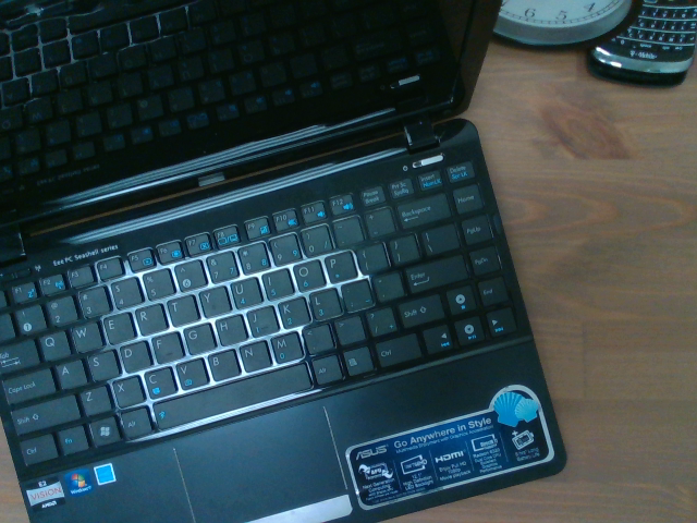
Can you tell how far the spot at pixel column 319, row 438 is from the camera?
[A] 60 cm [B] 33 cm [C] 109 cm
B
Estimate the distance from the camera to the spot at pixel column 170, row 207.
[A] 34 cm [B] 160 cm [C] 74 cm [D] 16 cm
A
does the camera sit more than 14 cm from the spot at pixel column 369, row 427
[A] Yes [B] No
A
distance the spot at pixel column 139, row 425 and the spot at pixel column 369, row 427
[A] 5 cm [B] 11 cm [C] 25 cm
B
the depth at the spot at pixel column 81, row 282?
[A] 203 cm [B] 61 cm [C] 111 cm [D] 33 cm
D
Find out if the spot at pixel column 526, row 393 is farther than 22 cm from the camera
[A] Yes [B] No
A
